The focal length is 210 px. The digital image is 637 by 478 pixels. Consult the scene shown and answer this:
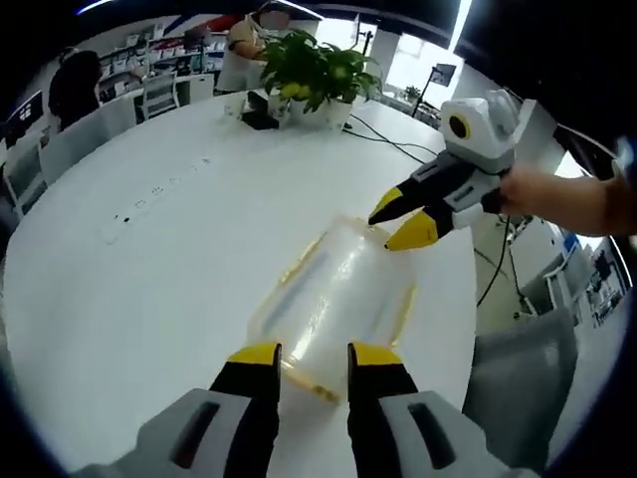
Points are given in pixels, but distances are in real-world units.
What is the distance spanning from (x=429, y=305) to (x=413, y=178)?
0.181m

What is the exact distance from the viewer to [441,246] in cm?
35.3

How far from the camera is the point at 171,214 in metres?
0.276

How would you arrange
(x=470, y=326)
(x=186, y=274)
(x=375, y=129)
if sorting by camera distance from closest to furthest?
1. (x=186, y=274)
2. (x=470, y=326)
3. (x=375, y=129)

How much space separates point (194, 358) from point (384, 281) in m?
0.255

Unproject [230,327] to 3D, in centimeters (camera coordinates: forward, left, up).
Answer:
(20.0, 8.9, -8.5)

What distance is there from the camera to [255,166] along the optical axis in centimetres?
39.1

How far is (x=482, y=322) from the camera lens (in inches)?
47.73

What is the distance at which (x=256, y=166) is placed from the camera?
39.2 centimetres

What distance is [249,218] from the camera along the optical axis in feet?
0.989

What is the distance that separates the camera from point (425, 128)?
114.9cm

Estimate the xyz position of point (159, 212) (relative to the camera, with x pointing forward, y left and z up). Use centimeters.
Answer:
(27.4, 25.2, 5.6)

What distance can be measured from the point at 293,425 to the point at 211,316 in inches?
5.66

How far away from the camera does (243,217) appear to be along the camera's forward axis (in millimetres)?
300

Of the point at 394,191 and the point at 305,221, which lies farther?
the point at 305,221

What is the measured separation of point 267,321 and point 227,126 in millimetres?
572

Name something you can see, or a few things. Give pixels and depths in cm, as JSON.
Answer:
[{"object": "white table", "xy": [149, 229], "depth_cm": 25.0}, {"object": "container", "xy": [333, 299], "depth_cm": 24.7}, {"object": "potted plant", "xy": [314, 70], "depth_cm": 42.5}]

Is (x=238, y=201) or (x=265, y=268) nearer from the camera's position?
(x=265, y=268)
